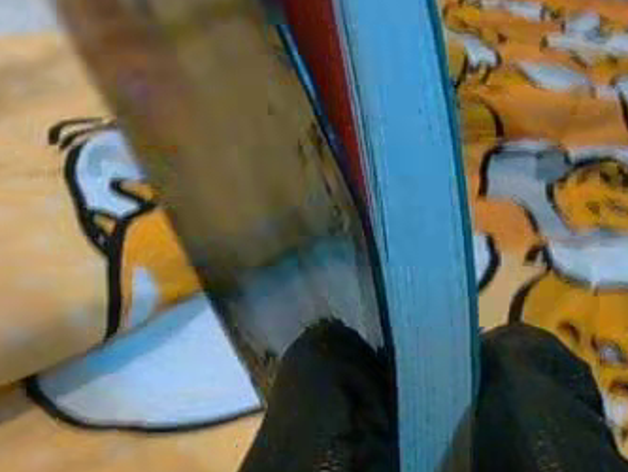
depth of the spot at pixel x=451, y=184
Measure in inches. 2.6 in.
distance camera the spot at pixel x=89, y=267
Measure in inches. 13.2 in.
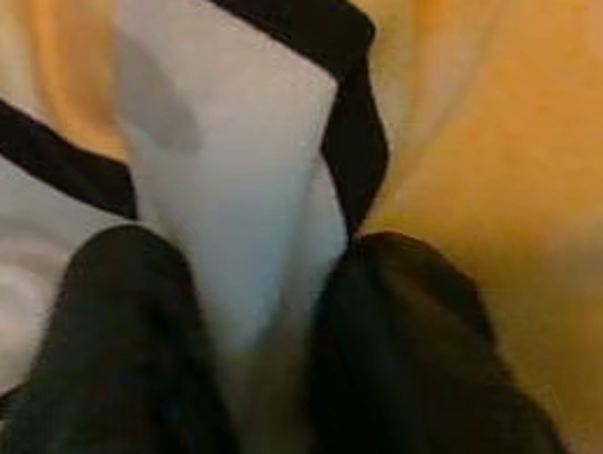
depth of the spot at pixel x=366, y=206
Measure in inches. 3.4 in.
distance camera the spot at pixel x=124, y=64
Measure in inches. 3.3 in.
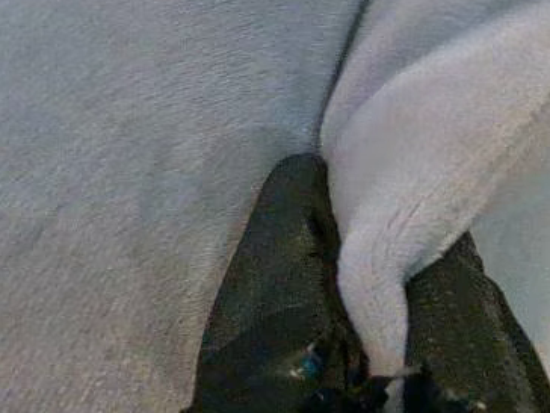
depth of the spot at pixel x=469, y=220
Measure in inches. 2.8 in.
distance camera the spot at pixel x=17, y=130
Measure in inches. 3.6 in.
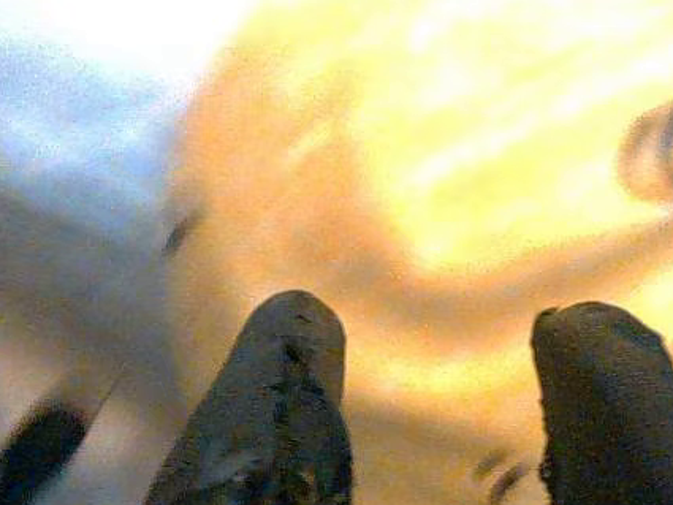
depth of the spot at pixel x=570, y=352
Measure in inches. 3.3 in.
distance camera the spot at pixel x=403, y=243
Measure in inches. 9.2 in.
